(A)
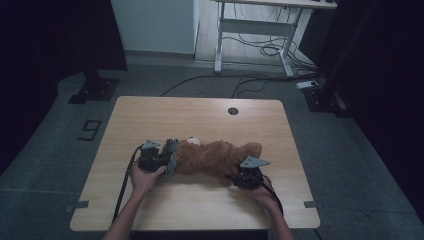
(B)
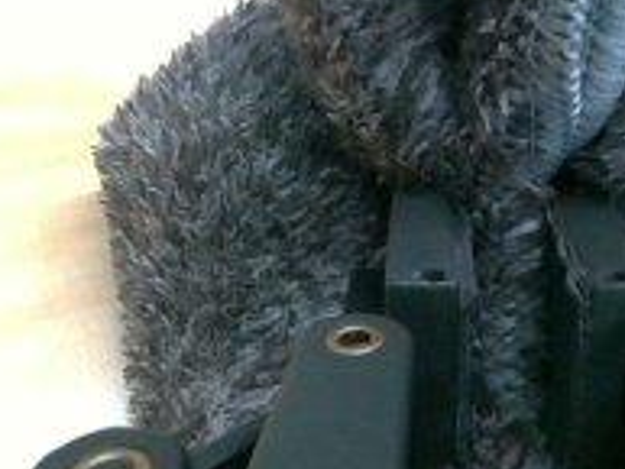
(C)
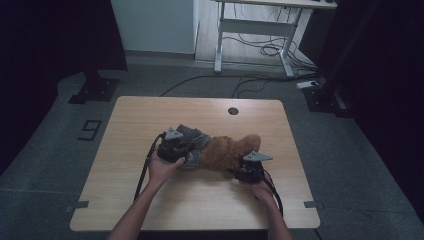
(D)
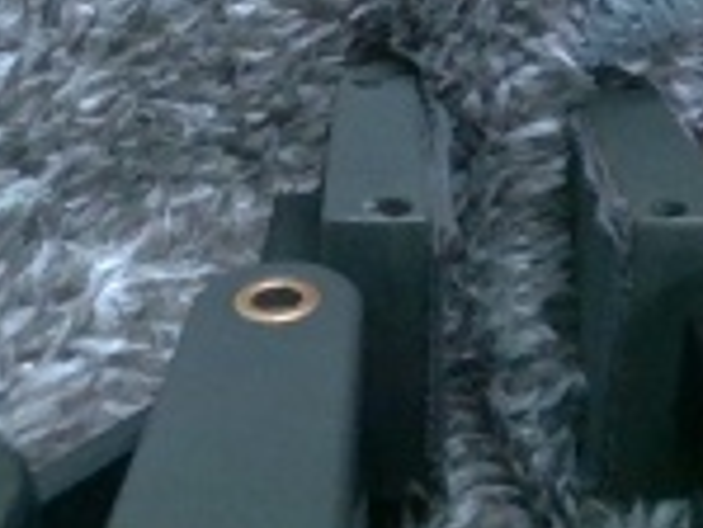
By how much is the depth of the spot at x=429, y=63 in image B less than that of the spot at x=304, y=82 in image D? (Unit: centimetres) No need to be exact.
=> 3 centimetres.
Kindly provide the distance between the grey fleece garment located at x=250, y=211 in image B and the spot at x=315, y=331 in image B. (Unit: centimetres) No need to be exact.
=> Approximately 5 centimetres.
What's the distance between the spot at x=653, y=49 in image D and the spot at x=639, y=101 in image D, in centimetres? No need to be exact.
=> Approximately 1 centimetre.
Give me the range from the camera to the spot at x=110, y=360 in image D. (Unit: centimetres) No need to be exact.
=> Approximately 12 centimetres.
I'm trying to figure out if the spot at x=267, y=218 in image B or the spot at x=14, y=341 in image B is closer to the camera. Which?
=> The spot at x=267, y=218 in image B.
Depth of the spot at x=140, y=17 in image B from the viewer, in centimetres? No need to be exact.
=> Approximately 20 centimetres.
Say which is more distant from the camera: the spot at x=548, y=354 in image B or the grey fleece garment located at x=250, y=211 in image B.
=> The grey fleece garment located at x=250, y=211 in image B.
